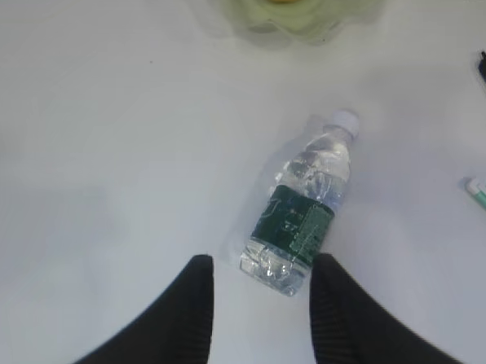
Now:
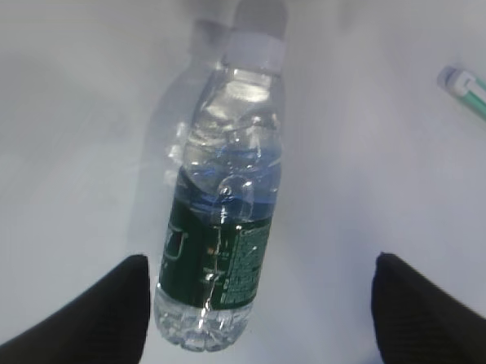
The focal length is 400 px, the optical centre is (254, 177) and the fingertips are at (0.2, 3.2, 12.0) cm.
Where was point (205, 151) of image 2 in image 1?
[302, 165]
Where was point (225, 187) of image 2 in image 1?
[310, 180]
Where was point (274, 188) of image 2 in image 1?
[340, 194]
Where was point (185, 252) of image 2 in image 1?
[276, 211]
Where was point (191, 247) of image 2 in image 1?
[280, 209]
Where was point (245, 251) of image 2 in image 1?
[313, 220]
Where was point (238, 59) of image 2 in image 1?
[333, 123]
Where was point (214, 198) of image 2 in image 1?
[302, 184]
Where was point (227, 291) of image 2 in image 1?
[295, 241]
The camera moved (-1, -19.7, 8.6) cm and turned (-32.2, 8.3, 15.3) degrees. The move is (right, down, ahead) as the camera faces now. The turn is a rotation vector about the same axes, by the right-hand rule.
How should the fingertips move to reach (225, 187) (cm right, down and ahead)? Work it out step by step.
In image 1: (310, 180)
Lens distortion: small
Without the rotation = (310, 180) rotated by (32.2, -8.3, -15.3) degrees = (220, -77)
Disparity in y = -77 - 187 = -264 px
Pixels from centre = -77 - 177 = -254 px
Depth = (focal length × move down - pixels from centre × move ahead) / disparity = (400 × (-19.7) - (-254) × 8.6) / (-264) = (-7880 - (-2184.4)) / (-264) = -5695.6 / (-264) = 21.6 cm
Right of the camera = (x - centre x) × depth / focal length = (225 - 254) × 21.6 / 400 = -1.6 cm
Down from the camera = (y - centre y) × depth / focal length = (187 - 177) × 21.6 / 400 = 0.5 cm
Offset = (right, down, depth) - fingertips = (-1.6, 0.5, 21.6) - (0.2, 3.2, 12.0) = (-1.8, -2.7, 9.6) cm
Would closing now pinch that exact spot? no
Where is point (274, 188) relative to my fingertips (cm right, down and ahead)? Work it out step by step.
In image 1: (340, 194)
Lens distortion: small
Without the rotation = (340, 194) rotated by (32.2, -8.3, -15.3) degrees = (257, -67)
Disparity in y = -67 - 188 = -255 px
Pixels from centre = -67 - 177 = -244 px
Depth = (focal length × move down - pixels from centre × move ahead) / disparity = (400 × (-19.7) - (-244) × 8.6) / (-255) = (-7880 - (-2098.4)) / (-255) = -5781.6 / (-255) = 22.7 cm
Right of the camera = (x - centre x) × depth / focal length = (274 - 254) × 22.7 / 400 = 1.1 cm
Down from the camera = (y - centre y) × depth / focal length = (188 - 177) × 22.7 / 400 = 0.6 cm
Offset = (right, down, depth) - fingertips = (1.1, 0.6, 22.7) - (0.2, 3.2, 12.0) = (0.9, -2.6, 10.7) cm
Would closing now pinch that exact spot? no
